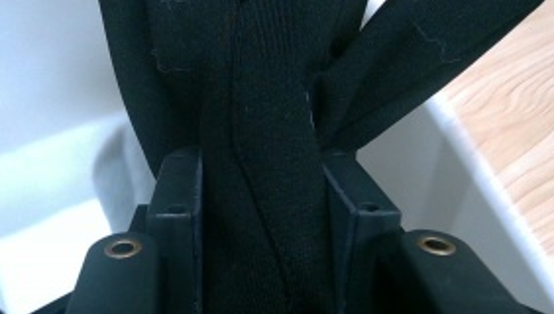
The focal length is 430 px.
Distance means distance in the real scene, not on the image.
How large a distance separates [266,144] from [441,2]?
0.180 feet

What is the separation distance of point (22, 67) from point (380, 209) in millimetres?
213

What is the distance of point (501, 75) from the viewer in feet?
1.13

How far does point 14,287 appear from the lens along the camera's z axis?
0.764 feet

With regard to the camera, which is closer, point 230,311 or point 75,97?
point 230,311

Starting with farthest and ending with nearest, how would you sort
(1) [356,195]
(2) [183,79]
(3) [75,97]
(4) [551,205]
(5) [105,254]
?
(4) [551,205], (3) [75,97], (2) [183,79], (1) [356,195], (5) [105,254]

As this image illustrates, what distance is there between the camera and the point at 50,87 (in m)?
0.24

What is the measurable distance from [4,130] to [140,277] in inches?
9.29

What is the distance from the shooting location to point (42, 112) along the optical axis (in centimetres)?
25.2

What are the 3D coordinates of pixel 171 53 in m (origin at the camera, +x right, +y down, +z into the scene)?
(-0.027, -0.027, 0.110)

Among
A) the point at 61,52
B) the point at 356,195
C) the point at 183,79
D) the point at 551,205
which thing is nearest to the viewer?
the point at 356,195

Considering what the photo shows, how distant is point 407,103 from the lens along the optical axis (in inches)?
4.76

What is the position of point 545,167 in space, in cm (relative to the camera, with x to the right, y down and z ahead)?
(18.4, 0.8, 31.7)

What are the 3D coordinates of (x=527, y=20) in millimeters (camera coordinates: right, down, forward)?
(195, -107, 368)

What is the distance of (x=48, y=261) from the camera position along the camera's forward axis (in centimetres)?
24.2

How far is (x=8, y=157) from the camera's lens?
0.26 metres

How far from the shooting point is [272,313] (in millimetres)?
91

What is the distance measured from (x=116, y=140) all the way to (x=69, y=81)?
5.1 cm

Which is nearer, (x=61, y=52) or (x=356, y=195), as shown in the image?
(x=356, y=195)

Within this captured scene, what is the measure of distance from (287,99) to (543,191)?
10.91 inches

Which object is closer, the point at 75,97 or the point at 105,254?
the point at 105,254

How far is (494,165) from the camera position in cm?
31.2

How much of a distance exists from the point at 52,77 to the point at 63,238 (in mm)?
97
